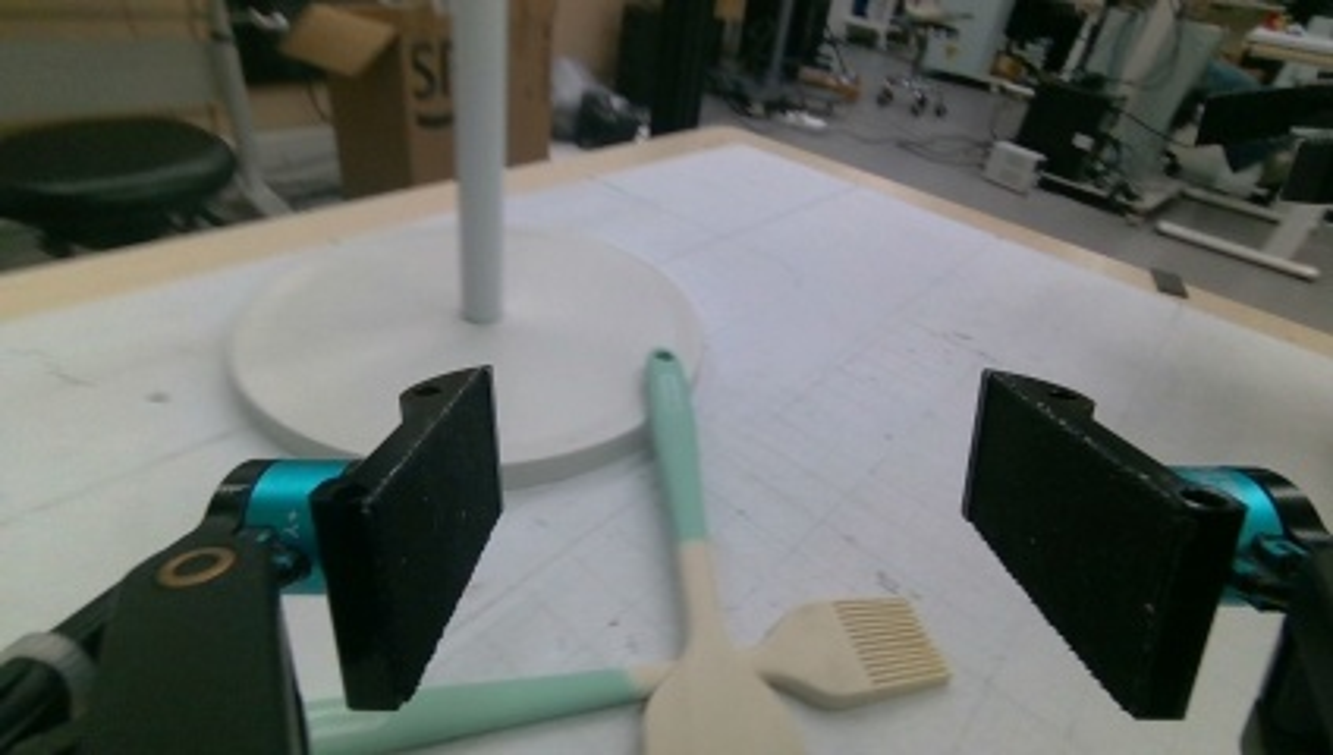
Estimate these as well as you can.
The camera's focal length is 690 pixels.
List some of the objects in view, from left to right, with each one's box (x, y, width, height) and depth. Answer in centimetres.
black round stool: [0, 116, 236, 139]; 88.1 cm
office chair: [0, 0, 289, 255]; 105.8 cm
white round stand: [230, 230, 474, 258]; 27.8 cm
cardboard box: [283, 0, 273, 198]; 149.7 cm
green-handled beige brush: [308, 598, 641, 157]; 20.1 cm
green-handled beige spatula: [644, 349, 161, 406]; 18.8 cm

